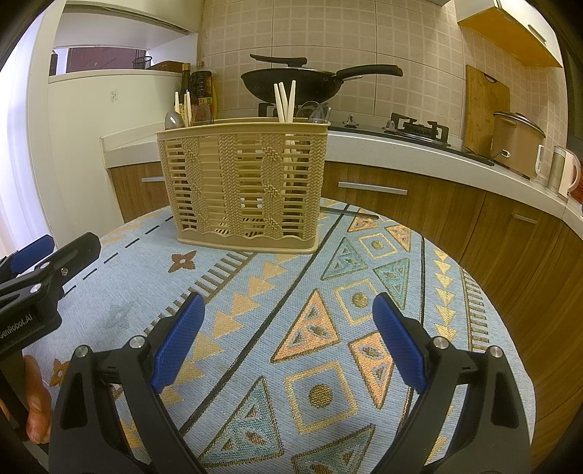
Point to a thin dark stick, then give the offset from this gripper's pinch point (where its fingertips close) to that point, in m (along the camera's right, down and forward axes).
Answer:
(350, 212), offset (0.096, -0.076, 0.222)

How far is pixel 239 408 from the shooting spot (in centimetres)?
11.7

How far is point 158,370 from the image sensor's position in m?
0.055

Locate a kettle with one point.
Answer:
[565, 171]

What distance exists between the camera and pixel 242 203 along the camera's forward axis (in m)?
0.231

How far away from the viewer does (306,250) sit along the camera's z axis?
0.855 feet

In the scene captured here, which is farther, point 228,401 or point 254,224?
point 254,224

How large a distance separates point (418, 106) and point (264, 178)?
95.6 centimetres

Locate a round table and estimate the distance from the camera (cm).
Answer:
(364, 277), 22.9 cm

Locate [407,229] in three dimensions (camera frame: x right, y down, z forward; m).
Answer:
(0.184, -0.012, 0.315)

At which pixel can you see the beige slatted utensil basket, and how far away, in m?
(244, 186), 0.220 m

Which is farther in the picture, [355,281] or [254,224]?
[254,224]

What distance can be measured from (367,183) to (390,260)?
21.1 centimetres

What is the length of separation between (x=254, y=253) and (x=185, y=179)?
0.384 ft

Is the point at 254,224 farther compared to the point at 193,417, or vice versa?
the point at 254,224

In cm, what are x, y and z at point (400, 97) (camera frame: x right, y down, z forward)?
(48.0, -60.6, 74.9)

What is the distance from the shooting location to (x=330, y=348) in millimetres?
161

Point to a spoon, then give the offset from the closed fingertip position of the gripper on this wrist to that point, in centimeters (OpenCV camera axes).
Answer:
[174,119], offset (-14.2, -17.9, 8.8)

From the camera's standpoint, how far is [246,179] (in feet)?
0.705

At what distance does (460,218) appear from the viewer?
41.9 cm

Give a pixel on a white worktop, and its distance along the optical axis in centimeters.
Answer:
(419,153), 35.2 centimeters

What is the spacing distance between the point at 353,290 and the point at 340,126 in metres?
0.390

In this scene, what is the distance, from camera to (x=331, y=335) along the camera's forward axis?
17.1 centimetres
